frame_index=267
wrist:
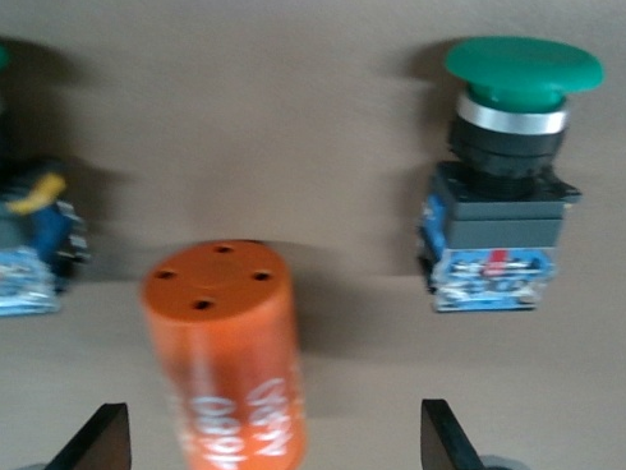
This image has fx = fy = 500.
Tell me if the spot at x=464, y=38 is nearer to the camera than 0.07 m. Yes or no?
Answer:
no
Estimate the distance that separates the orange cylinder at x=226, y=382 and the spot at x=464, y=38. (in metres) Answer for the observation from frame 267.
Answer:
The vector from the orange cylinder at x=226, y=382 to the spot at x=464, y=38 has a length of 0.120 m.
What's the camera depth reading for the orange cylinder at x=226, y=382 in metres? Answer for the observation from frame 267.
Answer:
The camera's distance to the orange cylinder at x=226, y=382 comes out to 0.146 m.
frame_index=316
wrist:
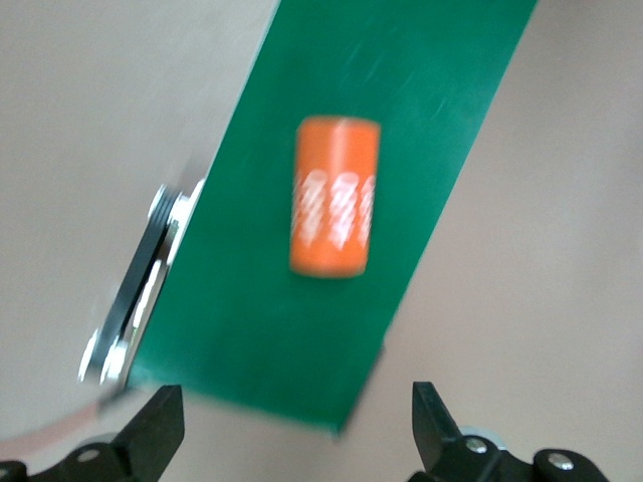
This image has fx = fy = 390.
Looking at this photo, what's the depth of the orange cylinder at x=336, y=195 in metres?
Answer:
The scene depth at the orange cylinder at x=336, y=195 is 0.227 m.
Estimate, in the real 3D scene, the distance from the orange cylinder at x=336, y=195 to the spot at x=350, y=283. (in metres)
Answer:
The actual distance between the orange cylinder at x=336, y=195 and the spot at x=350, y=283 is close to 0.063 m.
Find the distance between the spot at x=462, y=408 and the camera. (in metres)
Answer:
The spot at x=462, y=408 has a depth from the camera of 0.378 m.
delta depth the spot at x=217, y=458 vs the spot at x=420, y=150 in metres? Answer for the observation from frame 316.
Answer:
Measured from the camera, the spot at x=217, y=458 sits behind the spot at x=420, y=150 by 0.087 m.
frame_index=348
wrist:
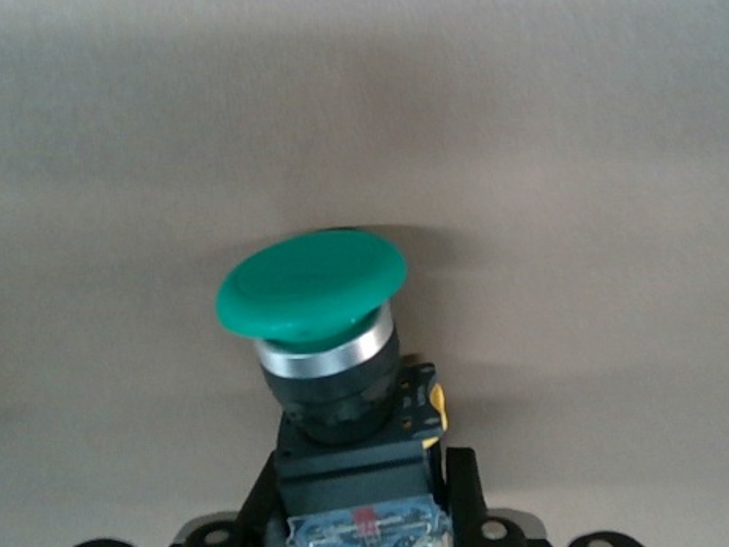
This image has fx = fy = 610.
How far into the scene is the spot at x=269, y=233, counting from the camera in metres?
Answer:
The camera's distance to the spot at x=269, y=233 comes out to 0.143 m.
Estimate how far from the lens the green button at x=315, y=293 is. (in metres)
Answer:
The green button at x=315, y=293 is at a depth of 0.118 m.
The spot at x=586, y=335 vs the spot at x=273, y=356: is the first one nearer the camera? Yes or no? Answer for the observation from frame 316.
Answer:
no
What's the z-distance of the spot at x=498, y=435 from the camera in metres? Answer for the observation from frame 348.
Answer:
The scene depth at the spot at x=498, y=435 is 0.163 m.
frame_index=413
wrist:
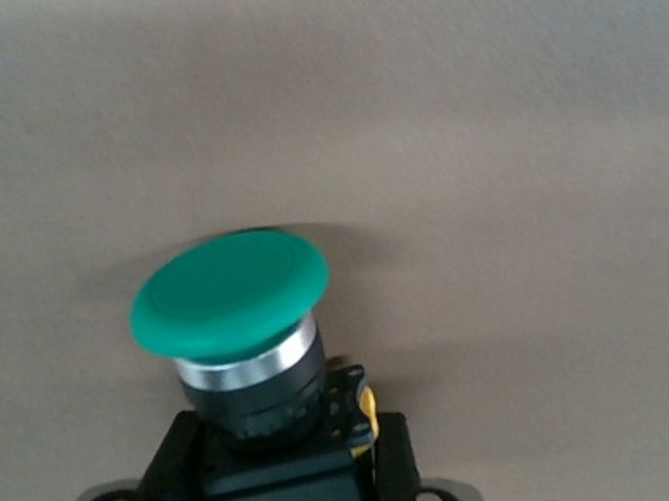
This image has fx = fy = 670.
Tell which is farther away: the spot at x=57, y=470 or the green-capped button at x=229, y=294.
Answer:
For the spot at x=57, y=470 versus the green-capped button at x=229, y=294, the deeper object is the spot at x=57, y=470.
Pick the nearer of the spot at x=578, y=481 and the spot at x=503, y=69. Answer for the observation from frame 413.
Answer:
Of the spot at x=578, y=481 and the spot at x=503, y=69, the camera is closer to the spot at x=503, y=69.
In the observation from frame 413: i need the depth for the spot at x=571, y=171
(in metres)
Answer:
The camera sees the spot at x=571, y=171 at a depth of 0.143 m.
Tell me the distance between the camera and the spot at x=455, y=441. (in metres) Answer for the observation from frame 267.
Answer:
Seen from the camera, the spot at x=455, y=441 lies at a depth of 0.125 m.
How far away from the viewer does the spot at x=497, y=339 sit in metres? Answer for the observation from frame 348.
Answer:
The estimated depth of the spot at x=497, y=339 from the camera is 0.151 m.
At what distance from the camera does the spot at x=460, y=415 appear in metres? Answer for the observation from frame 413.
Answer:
The spot at x=460, y=415 is at a depth of 0.168 m.
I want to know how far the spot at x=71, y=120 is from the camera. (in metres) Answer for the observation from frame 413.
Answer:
In camera coordinates, the spot at x=71, y=120 has a depth of 0.131 m.
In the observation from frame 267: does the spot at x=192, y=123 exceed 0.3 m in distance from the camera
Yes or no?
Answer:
no
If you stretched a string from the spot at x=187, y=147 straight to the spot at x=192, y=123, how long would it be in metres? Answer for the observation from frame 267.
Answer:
The estimated distance from the spot at x=192, y=123 to the spot at x=187, y=147 is 0.008 m.
